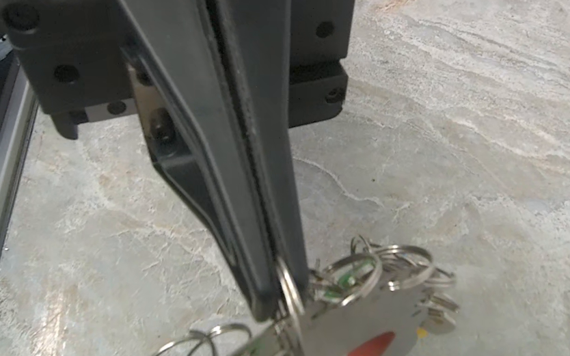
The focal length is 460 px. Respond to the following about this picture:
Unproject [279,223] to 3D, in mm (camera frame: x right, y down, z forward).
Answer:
(-1, 8, 95)

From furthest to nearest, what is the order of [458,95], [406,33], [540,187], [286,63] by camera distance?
[406,33], [458,95], [540,187], [286,63]

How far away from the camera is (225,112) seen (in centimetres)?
10.0

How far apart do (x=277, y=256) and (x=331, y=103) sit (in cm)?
8.6

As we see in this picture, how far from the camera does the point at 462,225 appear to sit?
0.306 m

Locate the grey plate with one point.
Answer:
(344,329)

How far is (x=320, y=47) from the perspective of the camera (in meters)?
0.157

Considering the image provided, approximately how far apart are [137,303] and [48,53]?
0.550ft

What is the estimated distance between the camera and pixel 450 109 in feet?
1.196

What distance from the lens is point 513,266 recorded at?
0.957 feet

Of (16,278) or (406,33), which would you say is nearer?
(16,278)

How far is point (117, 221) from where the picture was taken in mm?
292

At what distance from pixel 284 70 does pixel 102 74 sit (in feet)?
0.209

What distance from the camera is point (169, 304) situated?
26.6cm

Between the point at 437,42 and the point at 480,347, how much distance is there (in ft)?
0.841

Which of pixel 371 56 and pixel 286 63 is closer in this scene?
pixel 286 63

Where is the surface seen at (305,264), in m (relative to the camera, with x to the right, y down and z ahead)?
(0.004, 0.016, 0.095)

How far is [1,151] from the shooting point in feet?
1.031
